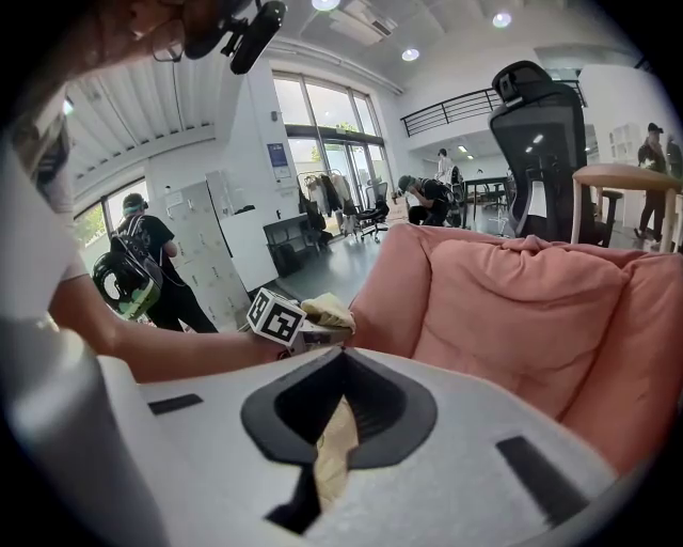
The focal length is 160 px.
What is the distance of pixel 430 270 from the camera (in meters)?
0.344

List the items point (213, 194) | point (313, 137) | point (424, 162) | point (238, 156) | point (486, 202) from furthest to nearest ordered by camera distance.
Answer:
point (424, 162) → point (486, 202) → point (313, 137) → point (238, 156) → point (213, 194)

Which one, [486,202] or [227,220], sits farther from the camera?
[486,202]

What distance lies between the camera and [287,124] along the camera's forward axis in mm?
2595

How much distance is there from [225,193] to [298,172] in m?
1.711

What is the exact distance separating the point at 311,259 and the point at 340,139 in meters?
3.258

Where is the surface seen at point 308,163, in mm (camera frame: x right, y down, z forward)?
(-753, -2314, 3128)

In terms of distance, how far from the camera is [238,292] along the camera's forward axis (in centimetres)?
204.4

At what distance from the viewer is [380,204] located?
113.60 inches

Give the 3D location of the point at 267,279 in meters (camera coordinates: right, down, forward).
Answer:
(-1.108, 0.139, 2.224)

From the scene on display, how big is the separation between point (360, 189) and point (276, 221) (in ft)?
8.889

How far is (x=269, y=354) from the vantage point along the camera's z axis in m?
0.253

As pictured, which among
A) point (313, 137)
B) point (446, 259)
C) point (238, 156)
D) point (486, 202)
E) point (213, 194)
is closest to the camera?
point (446, 259)

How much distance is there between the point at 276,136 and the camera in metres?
2.371

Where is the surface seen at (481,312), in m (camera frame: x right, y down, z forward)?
(0.252, 0.078, 0.237)

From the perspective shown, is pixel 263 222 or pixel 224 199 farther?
pixel 263 222

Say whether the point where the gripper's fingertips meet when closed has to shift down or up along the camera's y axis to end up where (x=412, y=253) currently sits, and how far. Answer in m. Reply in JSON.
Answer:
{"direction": "up", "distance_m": 0.091}

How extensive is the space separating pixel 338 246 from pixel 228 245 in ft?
6.366

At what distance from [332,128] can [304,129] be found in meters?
0.844

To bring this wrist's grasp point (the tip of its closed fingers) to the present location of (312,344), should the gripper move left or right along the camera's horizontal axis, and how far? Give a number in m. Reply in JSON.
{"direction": "left", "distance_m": 0.053}

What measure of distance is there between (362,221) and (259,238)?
2.125m

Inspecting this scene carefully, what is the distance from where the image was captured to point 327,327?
31.2 centimetres

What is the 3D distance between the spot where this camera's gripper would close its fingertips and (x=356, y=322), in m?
0.282

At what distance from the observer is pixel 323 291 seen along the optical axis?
5.379 feet

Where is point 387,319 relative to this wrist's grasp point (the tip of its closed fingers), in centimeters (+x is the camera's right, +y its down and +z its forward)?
(10.9, 6.1, 24.6)

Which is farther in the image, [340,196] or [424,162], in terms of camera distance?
[424,162]

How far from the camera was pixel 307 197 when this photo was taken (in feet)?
9.842
